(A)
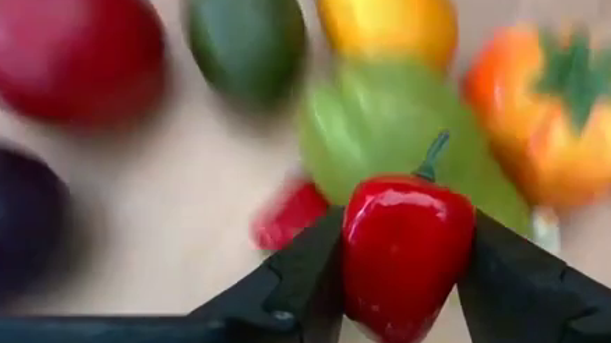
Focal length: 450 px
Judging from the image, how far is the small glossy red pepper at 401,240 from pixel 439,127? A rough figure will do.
Approximately 8 centimetres.
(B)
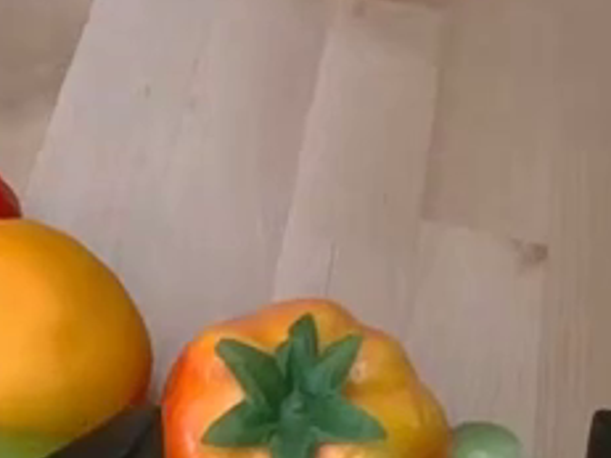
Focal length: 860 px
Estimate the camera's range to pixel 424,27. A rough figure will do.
Approximately 36 centimetres.
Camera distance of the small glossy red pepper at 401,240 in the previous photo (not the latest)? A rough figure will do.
Approximately 8 centimetres.
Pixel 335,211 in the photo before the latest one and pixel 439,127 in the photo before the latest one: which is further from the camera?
Pixel 439,127 in the photo before the latest one.
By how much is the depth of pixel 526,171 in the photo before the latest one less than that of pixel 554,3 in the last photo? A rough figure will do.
20 centimetres.
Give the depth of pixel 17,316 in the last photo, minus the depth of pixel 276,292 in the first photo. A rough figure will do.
16 centimetres.
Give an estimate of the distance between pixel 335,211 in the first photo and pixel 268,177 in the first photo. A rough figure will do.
Approximately 11 centimetres.
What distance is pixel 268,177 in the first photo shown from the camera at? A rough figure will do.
Approximately 21 centimetres.
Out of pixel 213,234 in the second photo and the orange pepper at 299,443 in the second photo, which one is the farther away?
Pixel 213,234 in the second photo.
